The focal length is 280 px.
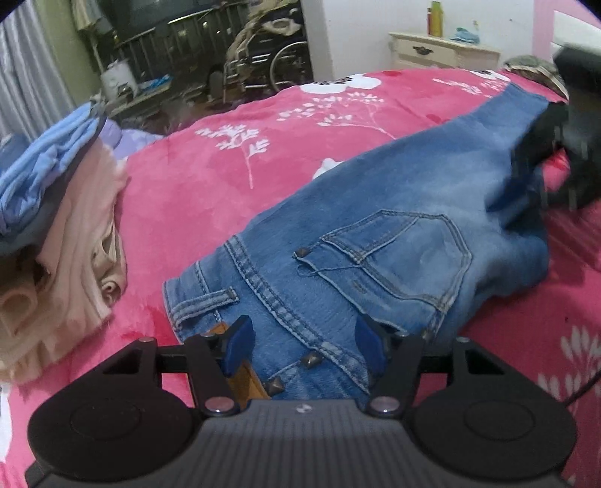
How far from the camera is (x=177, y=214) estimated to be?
31.4 centimetres

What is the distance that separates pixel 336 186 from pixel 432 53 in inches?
57.82

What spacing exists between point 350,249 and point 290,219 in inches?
2.18

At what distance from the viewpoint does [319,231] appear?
0.221 meters

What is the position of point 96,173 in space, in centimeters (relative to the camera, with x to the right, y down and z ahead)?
(-26.6, -10.8, 27.8)

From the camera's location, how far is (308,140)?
1.259 feet

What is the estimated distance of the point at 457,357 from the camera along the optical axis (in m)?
0.075

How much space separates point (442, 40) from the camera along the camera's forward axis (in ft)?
3.201

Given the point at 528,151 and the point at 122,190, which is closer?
the point at 528,151

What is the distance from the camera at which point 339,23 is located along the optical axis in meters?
1.164

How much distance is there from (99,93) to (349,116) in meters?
1.986

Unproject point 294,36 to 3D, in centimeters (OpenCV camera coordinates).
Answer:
(-5.8, -146.5, 143.7)

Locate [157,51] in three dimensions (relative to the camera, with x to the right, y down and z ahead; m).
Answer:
(-1.488, -2.098, 1.995)

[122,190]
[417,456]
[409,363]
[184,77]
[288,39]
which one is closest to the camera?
[417,456]

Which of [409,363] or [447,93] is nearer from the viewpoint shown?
[409,363]

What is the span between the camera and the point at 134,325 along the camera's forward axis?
212mm

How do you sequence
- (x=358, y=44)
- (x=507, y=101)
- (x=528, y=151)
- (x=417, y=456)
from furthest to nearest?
1. (x=358, y=44)
2. (x=507, y=101)
3. (x=528, y=151)
4. (x=417, y=456)

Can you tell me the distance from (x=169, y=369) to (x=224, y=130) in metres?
0.464

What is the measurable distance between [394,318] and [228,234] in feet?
0.604

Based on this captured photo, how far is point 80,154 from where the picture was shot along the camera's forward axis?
0.701 feet

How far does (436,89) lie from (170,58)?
2.839 m

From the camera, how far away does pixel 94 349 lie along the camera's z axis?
0.196 m

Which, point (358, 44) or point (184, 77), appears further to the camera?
point (184, 77)
